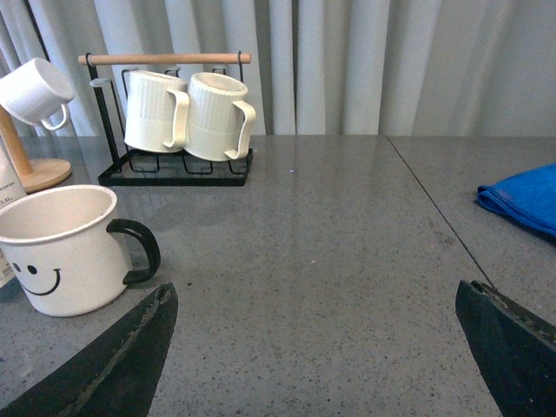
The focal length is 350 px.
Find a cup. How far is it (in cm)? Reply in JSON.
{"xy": [66, 248], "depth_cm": 26.0}
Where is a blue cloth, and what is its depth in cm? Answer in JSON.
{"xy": [520, 199], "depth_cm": 42.3}
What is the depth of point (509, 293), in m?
0.319
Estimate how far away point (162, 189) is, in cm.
51.5
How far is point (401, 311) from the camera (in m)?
0.302
